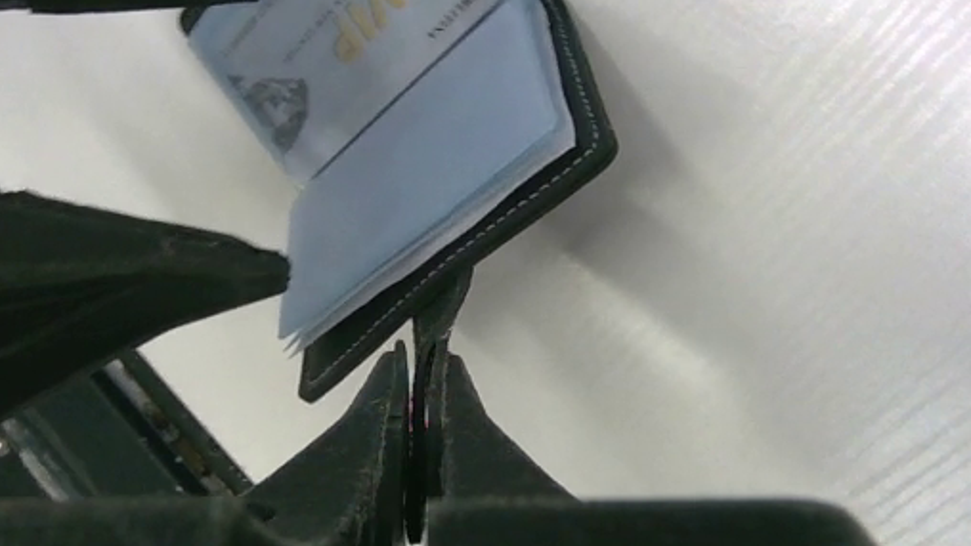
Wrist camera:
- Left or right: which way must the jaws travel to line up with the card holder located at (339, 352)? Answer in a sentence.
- The card holder located at (339, 352) lies to the gripper's left.
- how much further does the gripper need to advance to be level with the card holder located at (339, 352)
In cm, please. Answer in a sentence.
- Along where the gripper points, the separation between its tips and the card holder located at (339, 352) is 1.9 centimetres.
